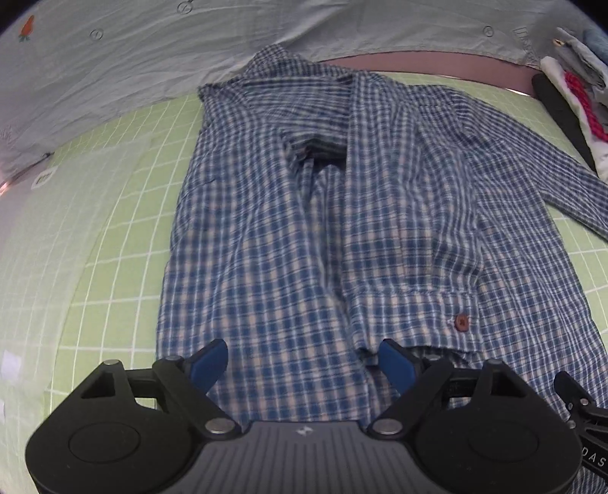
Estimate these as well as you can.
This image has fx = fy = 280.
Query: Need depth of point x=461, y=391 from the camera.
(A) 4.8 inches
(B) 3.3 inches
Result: B
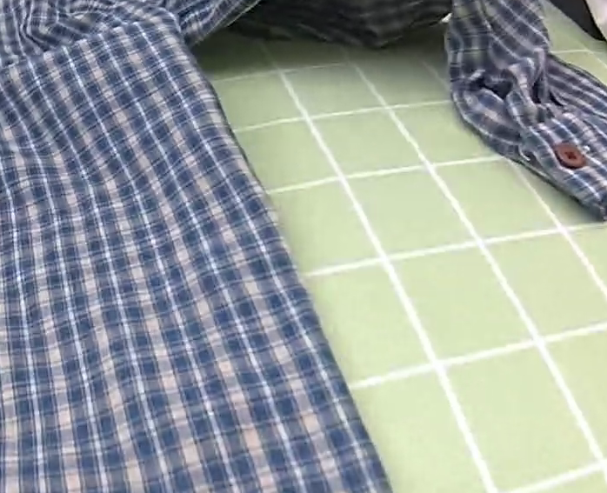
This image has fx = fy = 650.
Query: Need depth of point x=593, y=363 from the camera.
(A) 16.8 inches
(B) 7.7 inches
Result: B
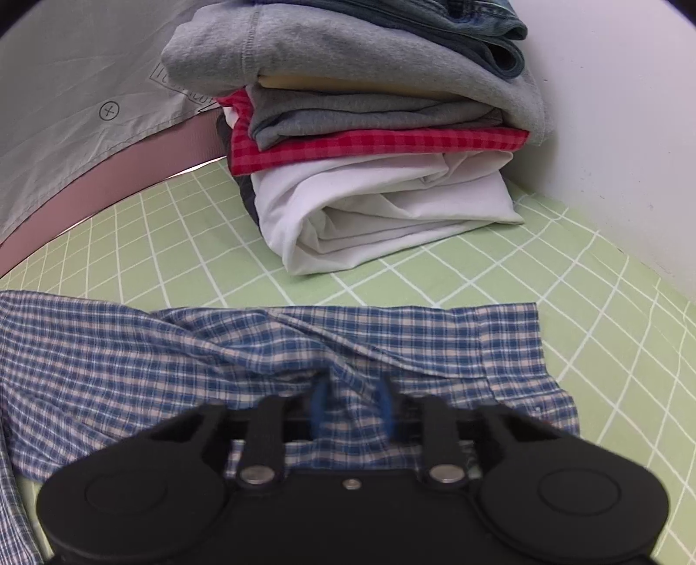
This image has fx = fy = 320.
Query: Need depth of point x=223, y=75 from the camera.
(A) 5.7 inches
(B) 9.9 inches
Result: A
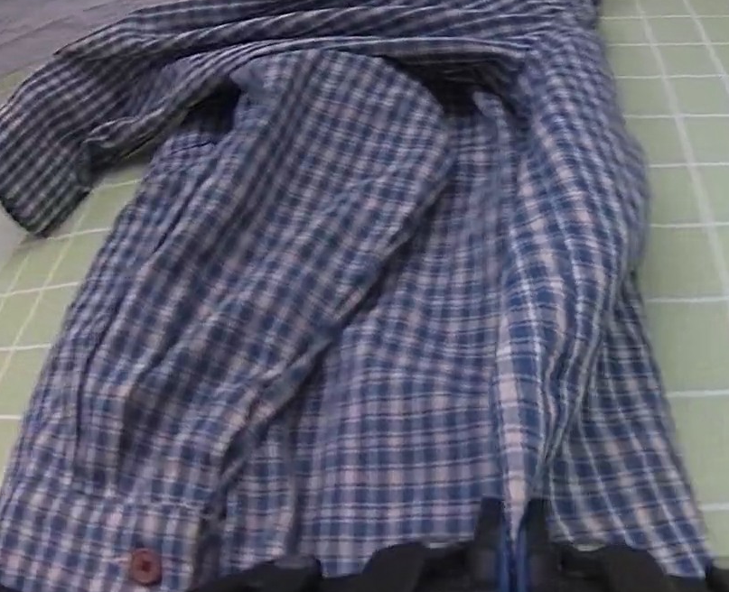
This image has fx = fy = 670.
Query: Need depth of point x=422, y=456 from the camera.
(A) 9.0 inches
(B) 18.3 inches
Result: A
